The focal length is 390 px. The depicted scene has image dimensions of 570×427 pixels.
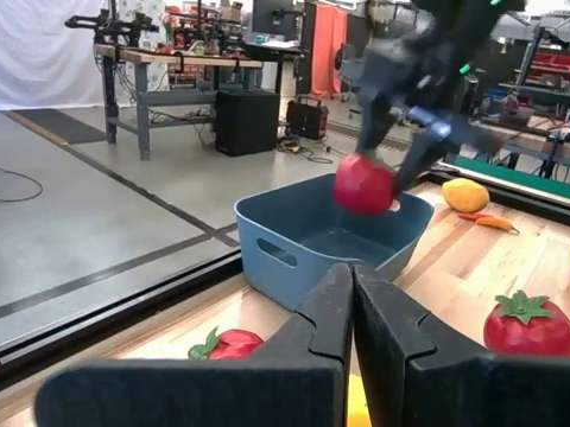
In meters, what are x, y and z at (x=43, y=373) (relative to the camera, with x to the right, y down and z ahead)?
(-0.165, 0.110, 0.276)

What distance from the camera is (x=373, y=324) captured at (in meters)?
0.075

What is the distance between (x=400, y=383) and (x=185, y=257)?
2177 mm

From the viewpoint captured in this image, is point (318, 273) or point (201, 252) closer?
point (318, 273)

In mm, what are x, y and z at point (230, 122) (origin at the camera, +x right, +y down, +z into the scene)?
(-524, -898, 3878)

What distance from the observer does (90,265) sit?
200.8cm

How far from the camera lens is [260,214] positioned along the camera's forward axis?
1.339ft

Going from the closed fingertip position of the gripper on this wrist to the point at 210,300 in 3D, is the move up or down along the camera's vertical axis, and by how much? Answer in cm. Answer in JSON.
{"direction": "down", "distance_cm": 6.1}

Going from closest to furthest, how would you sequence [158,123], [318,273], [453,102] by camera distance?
[318,273]
[453,102]
[158,123]

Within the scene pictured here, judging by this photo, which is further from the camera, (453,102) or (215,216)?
(215,216)

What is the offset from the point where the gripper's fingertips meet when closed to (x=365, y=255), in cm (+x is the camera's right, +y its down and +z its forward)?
(7.6, 3.0, 34.6)

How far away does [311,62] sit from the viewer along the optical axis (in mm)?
4899

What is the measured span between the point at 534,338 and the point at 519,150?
158.6cm

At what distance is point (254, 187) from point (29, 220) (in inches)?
59.97

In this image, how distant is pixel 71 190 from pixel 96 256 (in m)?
0.999

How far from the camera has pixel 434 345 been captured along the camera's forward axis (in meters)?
0.059

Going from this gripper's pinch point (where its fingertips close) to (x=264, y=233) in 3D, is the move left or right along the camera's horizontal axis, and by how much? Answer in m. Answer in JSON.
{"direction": "left", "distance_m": 0.037}

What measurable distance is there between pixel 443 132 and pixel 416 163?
1.90 inches

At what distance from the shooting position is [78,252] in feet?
6.942

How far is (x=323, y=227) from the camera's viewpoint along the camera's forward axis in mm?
497

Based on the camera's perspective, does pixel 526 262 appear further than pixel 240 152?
No

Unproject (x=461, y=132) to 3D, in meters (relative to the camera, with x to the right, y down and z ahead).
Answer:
(0.148, -0.068, 0.311)

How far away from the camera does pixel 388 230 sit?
18.37 inches

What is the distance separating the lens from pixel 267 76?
4818 mm

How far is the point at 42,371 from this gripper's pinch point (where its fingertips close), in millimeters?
267

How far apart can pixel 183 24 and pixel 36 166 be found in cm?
196.1

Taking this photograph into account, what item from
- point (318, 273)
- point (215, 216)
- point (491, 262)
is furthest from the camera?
point (215, 216)
